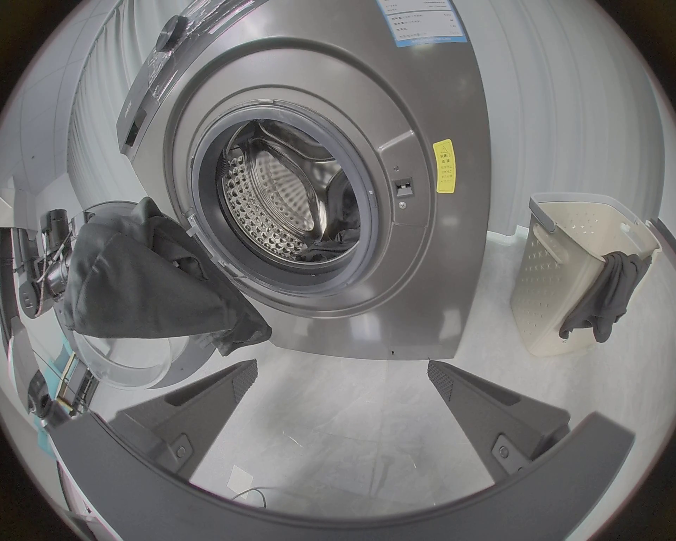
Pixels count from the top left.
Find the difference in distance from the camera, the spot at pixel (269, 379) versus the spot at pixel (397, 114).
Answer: 41.1 centimetres
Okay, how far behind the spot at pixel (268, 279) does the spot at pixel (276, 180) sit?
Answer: 14.5 centimetres
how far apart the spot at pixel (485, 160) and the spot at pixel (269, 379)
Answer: 74.1 centimetres
